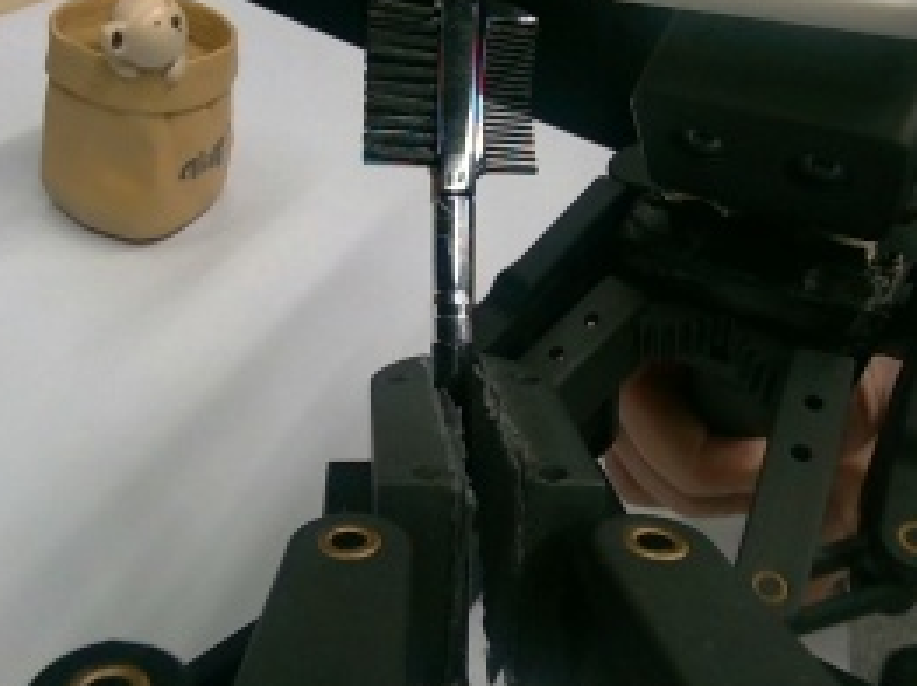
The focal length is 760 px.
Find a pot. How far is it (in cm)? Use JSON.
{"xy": [138, 120], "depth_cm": 28.7}
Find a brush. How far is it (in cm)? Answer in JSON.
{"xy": [446, 218], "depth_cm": 10.4}
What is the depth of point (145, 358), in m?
0.28
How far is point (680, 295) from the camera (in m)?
0.17
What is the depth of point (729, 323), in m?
0.16
